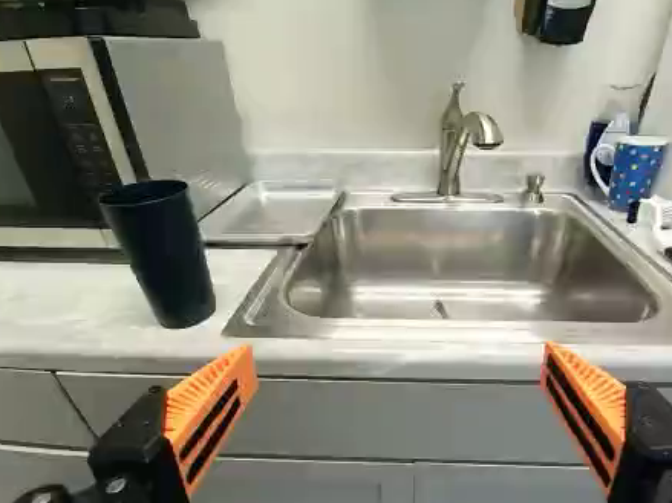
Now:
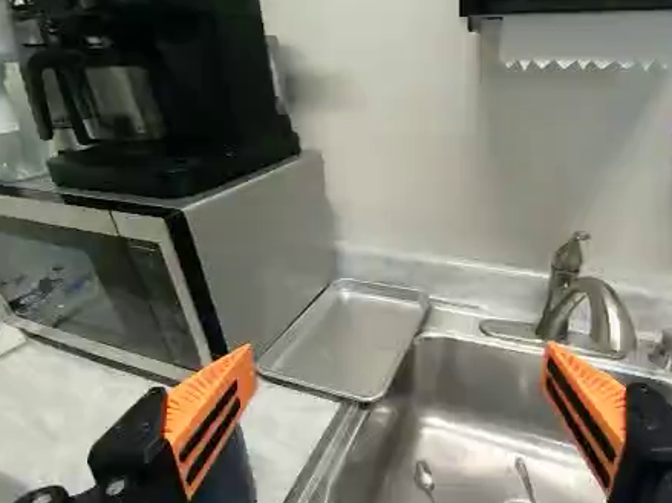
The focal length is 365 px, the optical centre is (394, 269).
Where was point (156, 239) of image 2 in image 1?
[79, 63]
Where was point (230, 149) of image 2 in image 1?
[136, 9]
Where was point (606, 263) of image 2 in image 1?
hidden
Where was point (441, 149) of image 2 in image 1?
[337, 40]
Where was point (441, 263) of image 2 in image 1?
[350, 153]
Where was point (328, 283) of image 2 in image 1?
[245, 183]
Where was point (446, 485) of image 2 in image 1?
hidden
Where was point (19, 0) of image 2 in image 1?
out of view
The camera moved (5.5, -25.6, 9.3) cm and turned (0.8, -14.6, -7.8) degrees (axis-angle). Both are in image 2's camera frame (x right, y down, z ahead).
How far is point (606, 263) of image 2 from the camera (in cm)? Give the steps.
In image 1: hidden, so can't triangulate
Depth by eye ≈ 70.8 cm
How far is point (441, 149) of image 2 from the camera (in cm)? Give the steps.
In image 1: (337, 40)
Lens distortion: small
Without the rotation = (337, 40) rotated by (-0.8, 14.6, 7.8) degrees = (462, 47)
Parallax in y = 47 - 149 = -102 px
Pixels from centre = 47 - 269 = -222 px
Depth = (focal length × move down - pixels from centre × move ahead) / parallax = (365 × (-25.6) - (-222) × 9.3) / (-102) = (-9344 - (-2064.6)) / (-102) = -7279.4 / (-102) = 71.4 cm
